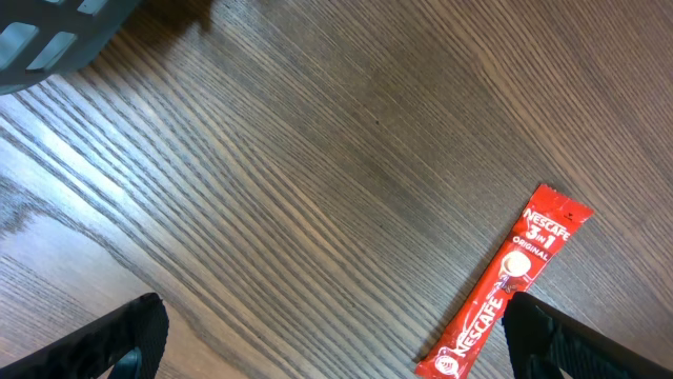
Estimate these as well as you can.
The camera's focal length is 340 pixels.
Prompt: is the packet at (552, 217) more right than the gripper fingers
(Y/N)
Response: Y

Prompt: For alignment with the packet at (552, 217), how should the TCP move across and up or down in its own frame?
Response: right by 13.7 centimeters and down by 3.8 centimeters

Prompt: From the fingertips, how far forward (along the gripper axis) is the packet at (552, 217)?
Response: 11.6 centimeters

